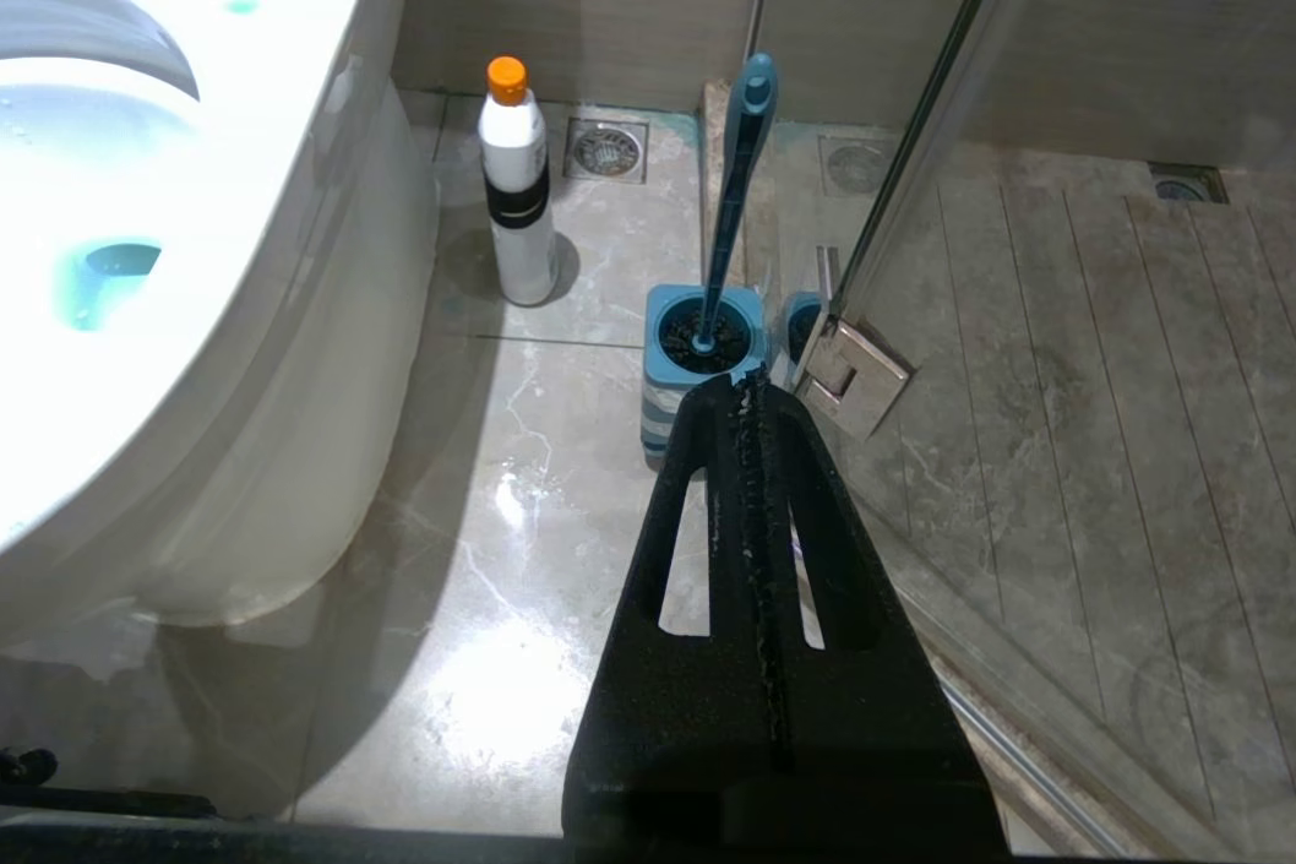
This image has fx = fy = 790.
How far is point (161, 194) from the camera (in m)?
0.546
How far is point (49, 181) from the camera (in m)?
0.537
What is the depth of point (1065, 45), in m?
0.281
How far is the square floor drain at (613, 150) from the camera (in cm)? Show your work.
Real size ≈ 9.4 cm
Opposite edges: (566, 147), (644, 153)
Apparent size = √((644 - 566)² + (153 - 147)²) = 78 px
Distance = focal length · real size / apparent size = 790 · 9.4 / 78 = 95.2 cm
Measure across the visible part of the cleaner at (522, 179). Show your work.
Real size ≈ 5.8 cm
Opposite edges: (485, 183), (549, 177)
Apparent size = √((549 - 485)² + (183 - 177)²) = 64 px
